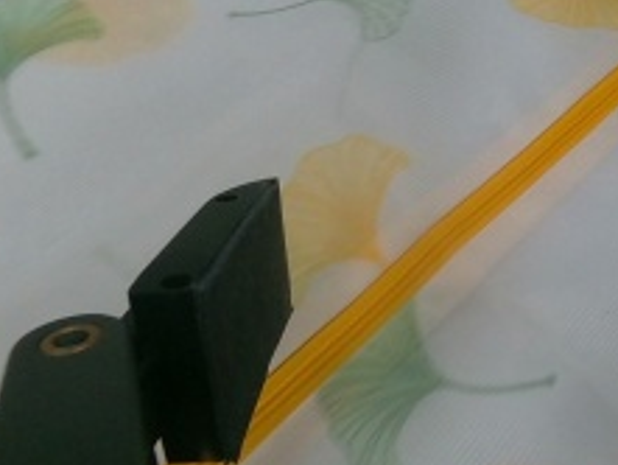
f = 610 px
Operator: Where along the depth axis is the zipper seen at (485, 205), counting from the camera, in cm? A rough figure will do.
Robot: approx. 18 centimeters
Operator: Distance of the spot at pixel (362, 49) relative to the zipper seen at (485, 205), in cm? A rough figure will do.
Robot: approx. 7 centimeters
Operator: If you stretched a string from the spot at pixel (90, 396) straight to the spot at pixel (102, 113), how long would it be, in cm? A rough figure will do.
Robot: approx. 14 centimeters
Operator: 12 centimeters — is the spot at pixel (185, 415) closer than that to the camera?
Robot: yes
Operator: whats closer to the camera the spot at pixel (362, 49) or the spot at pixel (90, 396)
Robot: the spot at pixel (90, 396)
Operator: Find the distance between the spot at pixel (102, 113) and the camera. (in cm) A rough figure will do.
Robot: approx. 19 centimeters
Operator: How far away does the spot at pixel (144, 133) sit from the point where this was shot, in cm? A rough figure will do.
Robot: approx. 19 centimeters
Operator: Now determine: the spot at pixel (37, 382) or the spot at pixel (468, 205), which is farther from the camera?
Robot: the spot at pixel (468, 205)
